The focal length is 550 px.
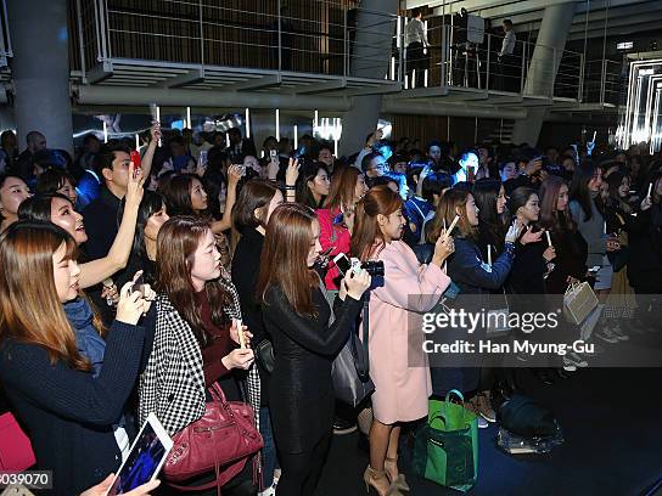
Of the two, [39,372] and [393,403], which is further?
[393,403]

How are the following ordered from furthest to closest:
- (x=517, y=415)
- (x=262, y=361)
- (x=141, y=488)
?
(x=517, y=415) → (x=262, y=361) → (x=141, y=488)

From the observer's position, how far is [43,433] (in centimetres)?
192

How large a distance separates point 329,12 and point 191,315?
1250 centimetres

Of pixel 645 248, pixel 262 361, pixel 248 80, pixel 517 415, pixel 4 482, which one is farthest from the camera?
pixel 248 80

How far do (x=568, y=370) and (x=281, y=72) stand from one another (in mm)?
6218

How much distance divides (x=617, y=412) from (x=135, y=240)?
3950 mm

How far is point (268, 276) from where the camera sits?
2685mm

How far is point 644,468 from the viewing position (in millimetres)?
3725

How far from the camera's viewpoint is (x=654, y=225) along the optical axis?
18.9 feet

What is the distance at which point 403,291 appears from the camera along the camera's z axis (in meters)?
3.13

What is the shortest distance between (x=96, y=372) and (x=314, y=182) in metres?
3.43

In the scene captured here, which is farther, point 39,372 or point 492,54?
point 492,54

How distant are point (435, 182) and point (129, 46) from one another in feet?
26.0

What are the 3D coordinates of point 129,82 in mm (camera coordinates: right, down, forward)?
(-3244, -2678, 8965)

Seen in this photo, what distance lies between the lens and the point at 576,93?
1823 cm

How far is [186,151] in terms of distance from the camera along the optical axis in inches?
321

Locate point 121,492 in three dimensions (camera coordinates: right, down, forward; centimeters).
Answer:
(-62, 72, 163)

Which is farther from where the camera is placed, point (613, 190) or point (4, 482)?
point (613, 190)

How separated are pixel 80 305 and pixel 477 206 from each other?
3033 mm

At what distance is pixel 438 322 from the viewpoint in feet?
12.4

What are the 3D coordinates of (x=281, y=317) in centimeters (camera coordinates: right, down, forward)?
(-23, 33, 258)

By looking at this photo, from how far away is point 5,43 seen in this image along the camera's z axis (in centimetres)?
809
